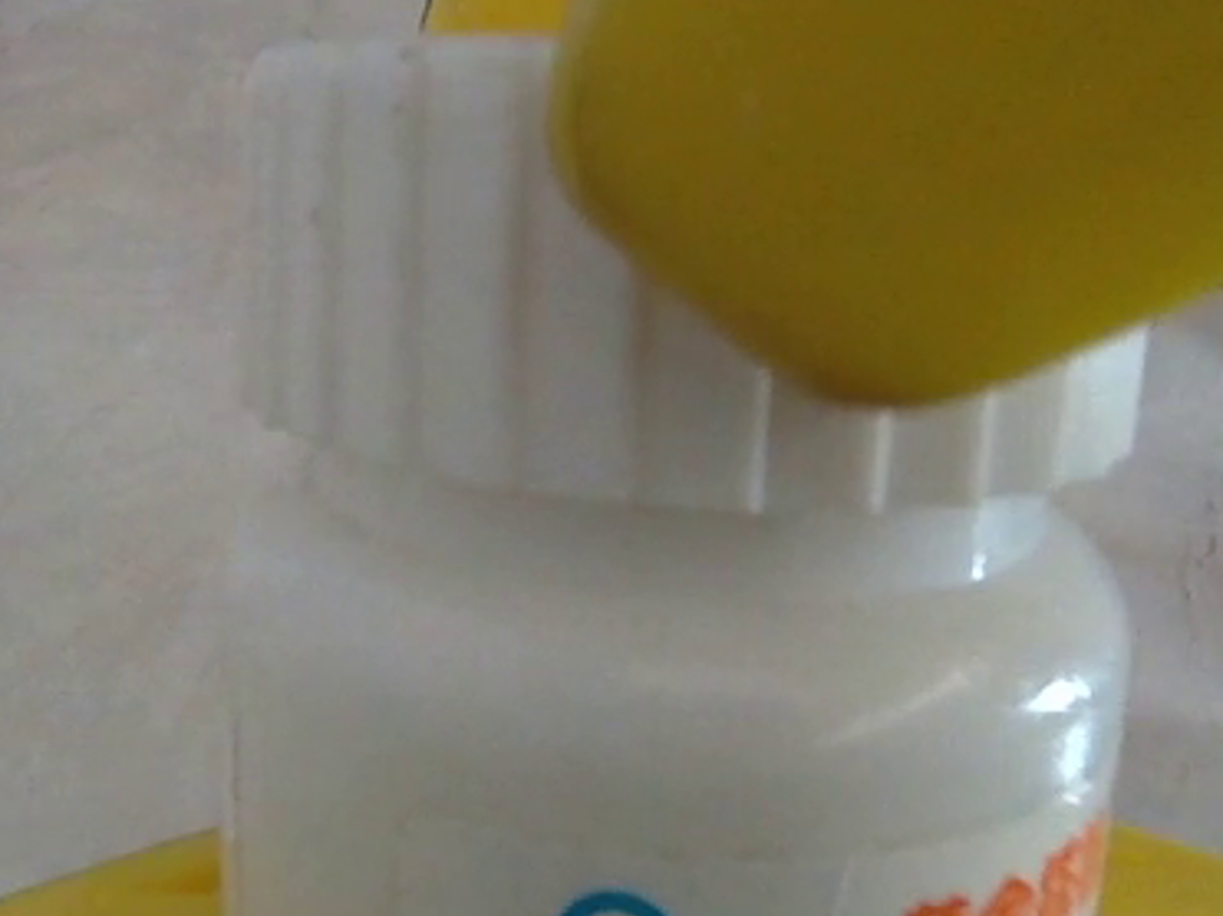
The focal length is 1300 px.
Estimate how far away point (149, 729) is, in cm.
31.0
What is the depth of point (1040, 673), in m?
0.054
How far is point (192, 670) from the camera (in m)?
0.324
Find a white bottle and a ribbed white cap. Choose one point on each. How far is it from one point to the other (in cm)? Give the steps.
White bottle: at (667, 808), depth ~ 4.9 cm
Ribbed white cap: at (433, 314), depth ~ 4.8 cm
Difference across the image ~ 2.1 cm
Depth difference = 4.9 - 4.8 = 0.1 cm
Distance = sqrt(difference across the image**2 + depth difference**2) = sqrt(2.1**2 + 0.1**2) = 2.1 cm
